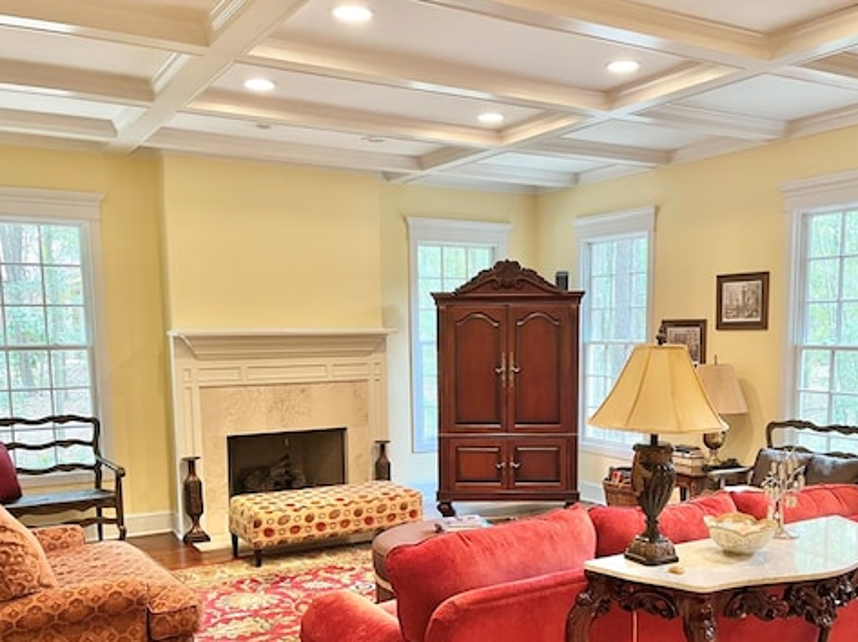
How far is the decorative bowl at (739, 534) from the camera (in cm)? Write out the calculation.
Edges: (707, 531), (775, 531)
Actual size ≈ 21.0 cm
Apparent size = 775 − 707 = 68 px
Focal length ≈ 860 px
Depth = focal length × actual size / apparent size = 860 × 21.0 / 68 = 265.6 cm
